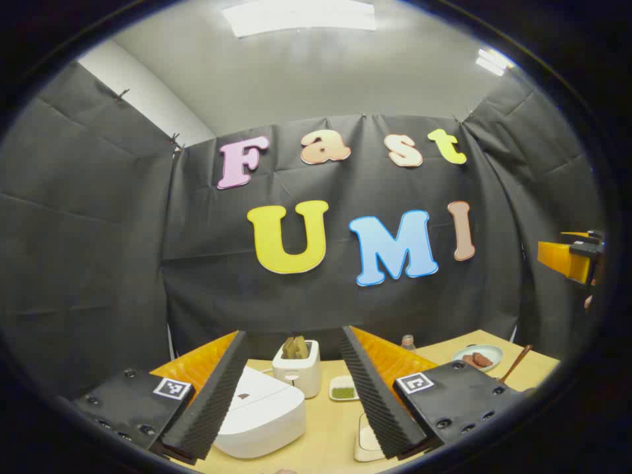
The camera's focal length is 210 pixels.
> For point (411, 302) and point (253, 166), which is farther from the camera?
point (253, 166)
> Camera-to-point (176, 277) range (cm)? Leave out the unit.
89.7
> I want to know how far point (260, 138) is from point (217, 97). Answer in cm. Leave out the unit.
199.9
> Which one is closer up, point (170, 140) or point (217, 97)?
point (170, 140)
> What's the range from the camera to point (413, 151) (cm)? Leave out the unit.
95.6
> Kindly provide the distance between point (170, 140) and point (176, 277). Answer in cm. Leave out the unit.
105.9
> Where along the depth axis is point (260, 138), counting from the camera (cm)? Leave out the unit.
108.8
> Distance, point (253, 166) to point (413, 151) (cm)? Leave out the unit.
87.2
